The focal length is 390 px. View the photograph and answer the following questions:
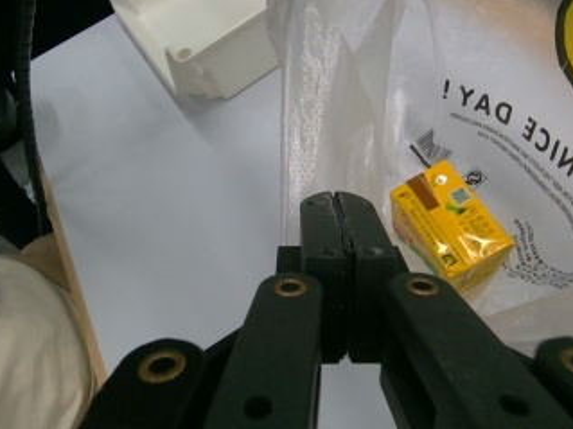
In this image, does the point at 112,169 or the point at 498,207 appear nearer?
the point at 498,207

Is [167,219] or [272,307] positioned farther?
[167,219]

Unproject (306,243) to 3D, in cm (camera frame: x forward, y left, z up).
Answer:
(8.8, -0.5, -0.6)

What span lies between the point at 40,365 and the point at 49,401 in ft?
0.10

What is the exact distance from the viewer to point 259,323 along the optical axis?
6.4 centimetres

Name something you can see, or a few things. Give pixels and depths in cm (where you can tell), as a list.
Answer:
- yellow carton (449,228): 20.7 cm
- white tray (200,40)

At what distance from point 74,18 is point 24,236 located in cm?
41.6

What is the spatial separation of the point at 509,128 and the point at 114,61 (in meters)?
0.50

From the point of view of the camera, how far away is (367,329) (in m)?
0.08

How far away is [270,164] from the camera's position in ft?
1.30

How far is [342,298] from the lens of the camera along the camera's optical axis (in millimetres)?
83

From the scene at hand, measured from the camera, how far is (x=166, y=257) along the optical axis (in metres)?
0.38

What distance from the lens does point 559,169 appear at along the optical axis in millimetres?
251

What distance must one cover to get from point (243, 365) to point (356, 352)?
3.5 centimetres

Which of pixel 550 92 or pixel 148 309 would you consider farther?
pixel 148 309

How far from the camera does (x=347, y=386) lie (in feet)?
0.94

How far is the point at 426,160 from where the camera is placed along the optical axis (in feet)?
1.12

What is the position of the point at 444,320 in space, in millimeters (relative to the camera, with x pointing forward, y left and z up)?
(62, -26, -17)
